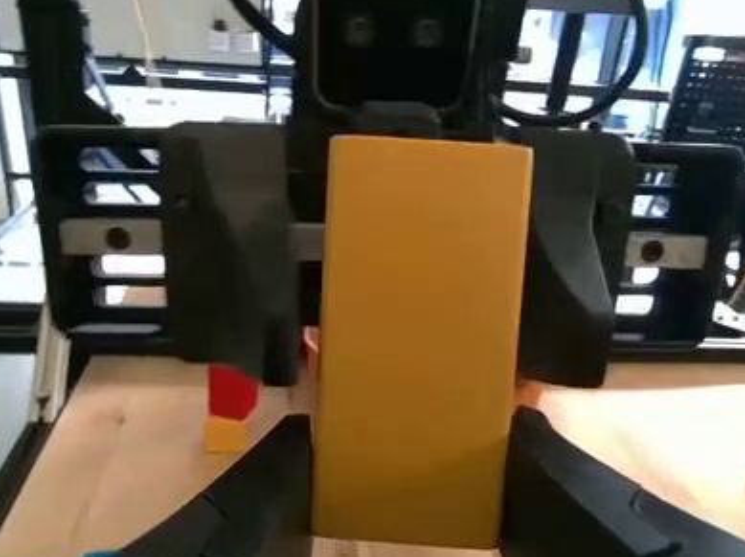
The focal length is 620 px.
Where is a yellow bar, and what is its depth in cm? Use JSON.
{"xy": [428, 196], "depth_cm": 9.1}
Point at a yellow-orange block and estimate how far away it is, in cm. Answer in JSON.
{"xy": [225, 429], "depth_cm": 47.1}
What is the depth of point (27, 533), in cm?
39.3
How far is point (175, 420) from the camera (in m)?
0.513
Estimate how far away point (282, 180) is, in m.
0.135
